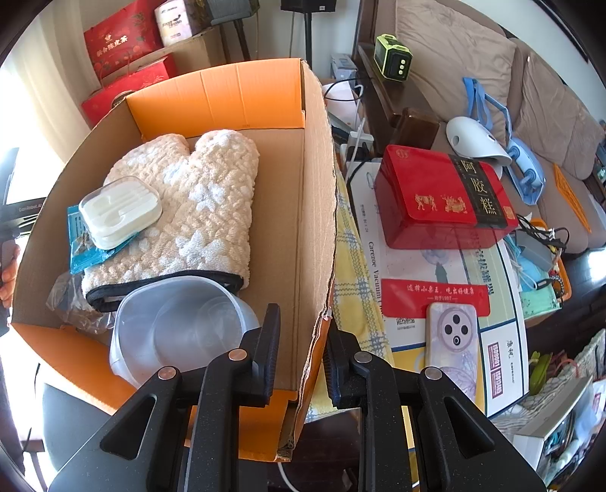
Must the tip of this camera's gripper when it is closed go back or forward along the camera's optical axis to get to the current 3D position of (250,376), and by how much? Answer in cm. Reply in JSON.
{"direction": "back", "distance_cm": 5.8}

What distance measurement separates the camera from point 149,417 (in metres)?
0.048

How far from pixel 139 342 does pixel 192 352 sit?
0.041 m

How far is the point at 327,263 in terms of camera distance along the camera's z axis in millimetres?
92

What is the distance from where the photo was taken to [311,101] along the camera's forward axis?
0.576ft

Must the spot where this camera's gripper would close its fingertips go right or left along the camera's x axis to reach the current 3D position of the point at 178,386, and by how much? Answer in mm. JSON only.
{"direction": "left", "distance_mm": 41}

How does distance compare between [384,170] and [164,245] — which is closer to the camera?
[164,245]

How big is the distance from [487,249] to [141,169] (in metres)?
0.458

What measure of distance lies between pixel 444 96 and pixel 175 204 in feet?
2.630

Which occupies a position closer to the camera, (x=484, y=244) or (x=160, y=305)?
(x=160, y=305)

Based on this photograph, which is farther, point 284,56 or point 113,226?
point 284,56

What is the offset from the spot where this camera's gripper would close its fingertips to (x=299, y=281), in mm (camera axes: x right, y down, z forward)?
(1, -14, 43)

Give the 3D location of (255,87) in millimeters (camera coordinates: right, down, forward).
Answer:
(-46, -179, 207)

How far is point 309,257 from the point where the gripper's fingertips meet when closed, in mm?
50

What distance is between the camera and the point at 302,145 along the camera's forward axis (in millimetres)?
238

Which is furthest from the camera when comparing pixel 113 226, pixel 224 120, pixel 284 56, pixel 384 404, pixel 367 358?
pixel 284 56

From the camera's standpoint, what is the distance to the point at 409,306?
0.802ft

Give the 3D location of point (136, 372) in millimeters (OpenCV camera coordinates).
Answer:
(-87, 65, 91)

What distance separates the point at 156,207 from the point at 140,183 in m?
0.040

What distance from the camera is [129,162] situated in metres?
0.171

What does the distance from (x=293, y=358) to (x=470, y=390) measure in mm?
229

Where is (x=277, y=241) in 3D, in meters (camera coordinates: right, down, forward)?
(-0.016, -0.008, 0.187)

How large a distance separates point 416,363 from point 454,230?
0.160m

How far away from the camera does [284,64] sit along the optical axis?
183 millimetres

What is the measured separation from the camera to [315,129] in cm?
16.0

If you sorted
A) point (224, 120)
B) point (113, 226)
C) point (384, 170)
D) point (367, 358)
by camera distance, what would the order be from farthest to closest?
point (384, 170)
point (224, 120)
point (113, 226)
point (367, 358)

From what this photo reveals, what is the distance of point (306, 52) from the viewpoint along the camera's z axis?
0.655 m
